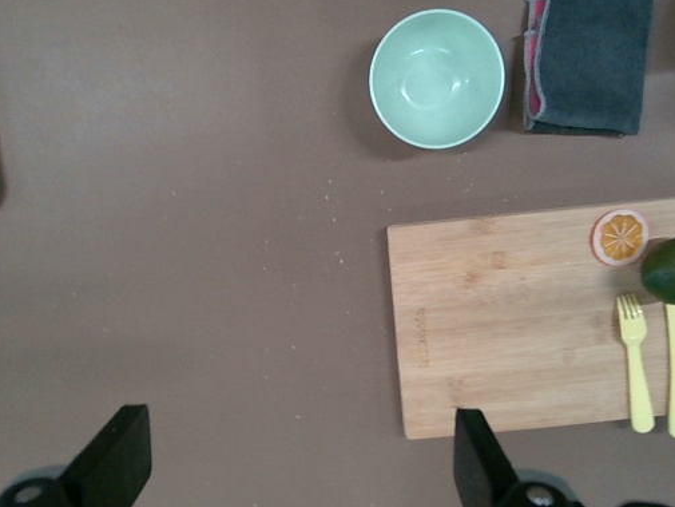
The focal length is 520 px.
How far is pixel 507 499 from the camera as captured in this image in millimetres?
107

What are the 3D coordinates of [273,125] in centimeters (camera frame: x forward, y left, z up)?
(51.1, 6.4, 12.8)

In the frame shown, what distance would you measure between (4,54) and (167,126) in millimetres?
174

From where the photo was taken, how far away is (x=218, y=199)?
1.736 feet

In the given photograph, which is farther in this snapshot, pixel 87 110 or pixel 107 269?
pixel 107 269

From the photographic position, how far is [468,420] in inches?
5.49

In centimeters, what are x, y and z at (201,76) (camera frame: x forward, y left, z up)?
(50.1, 13.4, 17.4)

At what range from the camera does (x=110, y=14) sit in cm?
49.0

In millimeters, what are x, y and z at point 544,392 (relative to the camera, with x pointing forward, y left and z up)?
(555, -221, -148)

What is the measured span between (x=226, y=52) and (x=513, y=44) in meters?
0.28

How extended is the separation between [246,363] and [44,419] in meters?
0.24

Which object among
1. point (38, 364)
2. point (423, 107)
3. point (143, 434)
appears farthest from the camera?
point (38, 364)

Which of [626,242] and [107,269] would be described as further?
[107,269]

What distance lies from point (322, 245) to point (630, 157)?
322 mm

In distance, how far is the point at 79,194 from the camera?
0.53 m

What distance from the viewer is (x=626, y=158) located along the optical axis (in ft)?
1.67

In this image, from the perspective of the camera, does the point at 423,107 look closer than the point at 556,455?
Yes

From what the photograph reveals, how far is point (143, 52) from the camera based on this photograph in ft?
1.63

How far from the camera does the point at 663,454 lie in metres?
0.58

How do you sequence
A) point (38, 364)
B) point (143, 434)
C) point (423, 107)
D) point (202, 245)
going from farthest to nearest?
point (38, 364) → point (202, 245) → point (423, 107) → point (143, 434)

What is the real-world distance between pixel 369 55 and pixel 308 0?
7.8 cm

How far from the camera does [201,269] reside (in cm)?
54.6

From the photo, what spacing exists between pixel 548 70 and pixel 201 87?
0.33m
